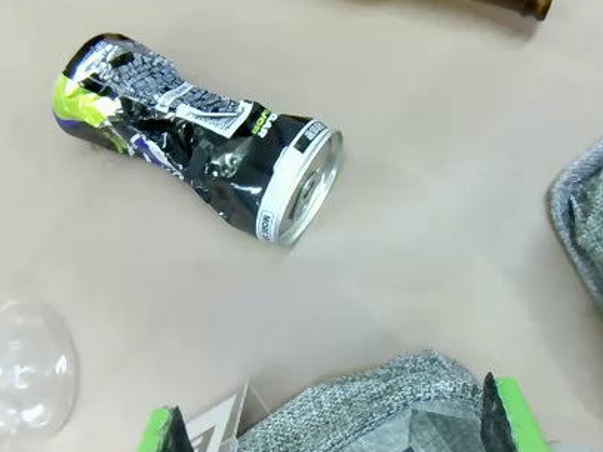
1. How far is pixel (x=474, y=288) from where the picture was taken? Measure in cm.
23.1
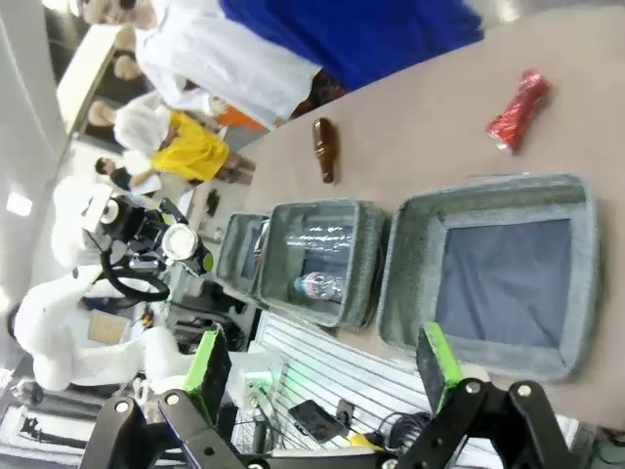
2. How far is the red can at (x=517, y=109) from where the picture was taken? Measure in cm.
41.5
